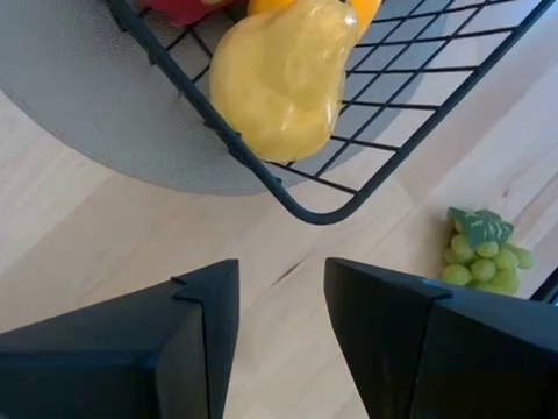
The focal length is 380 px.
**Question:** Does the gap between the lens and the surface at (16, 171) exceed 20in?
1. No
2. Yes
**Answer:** 1

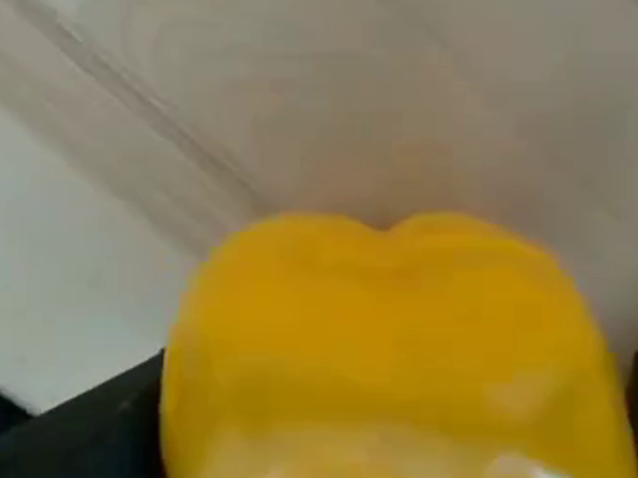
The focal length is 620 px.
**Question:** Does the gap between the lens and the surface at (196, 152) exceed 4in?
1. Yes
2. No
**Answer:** 1

